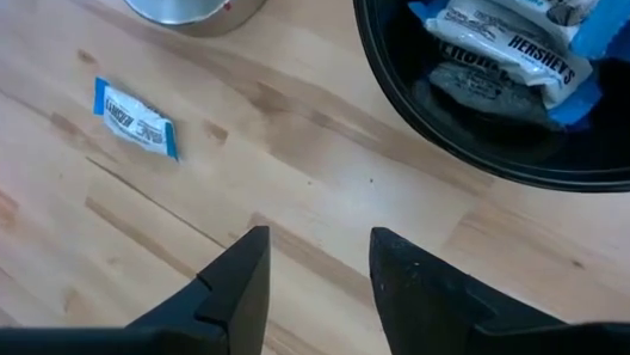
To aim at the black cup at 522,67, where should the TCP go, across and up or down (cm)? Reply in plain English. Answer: Translate 8.7 cm to the right and 4.4 cm up.
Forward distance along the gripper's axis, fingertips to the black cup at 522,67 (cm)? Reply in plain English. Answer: The black cup at 522,67 is 7.6 cm ahead.
